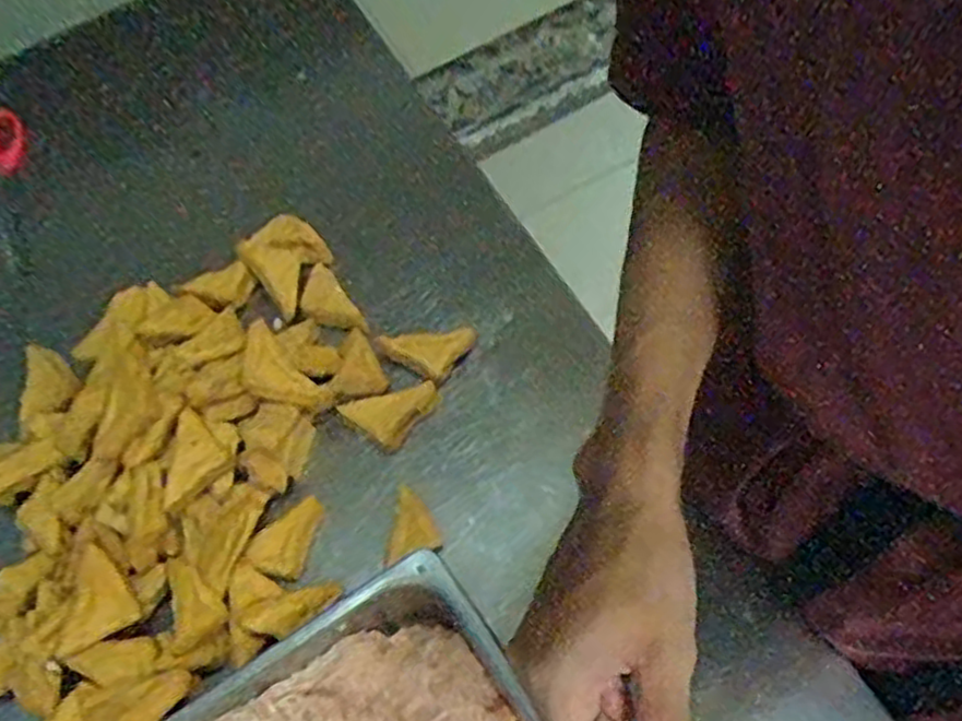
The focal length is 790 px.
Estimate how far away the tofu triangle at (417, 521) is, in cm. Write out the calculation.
Endpoints: (402, 486), (402, 559)
Real size ≈ 6.0 cm
Apparent size = 559 - 486 = 73 px
Depth = focal length × real size / apparent size = 790 × 6.0 / 73 = 64.9 cm
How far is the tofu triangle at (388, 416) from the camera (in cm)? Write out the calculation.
Endpoints: (338, 414), (438, 388)
Real size ≈ 8.8 cm
Apparent size = √((438 - 338)² + (414 - 388)²) = 103 px
Depth = focal length × real size / apparent size = 790 × 8.8 / 103 = 67.5 cm
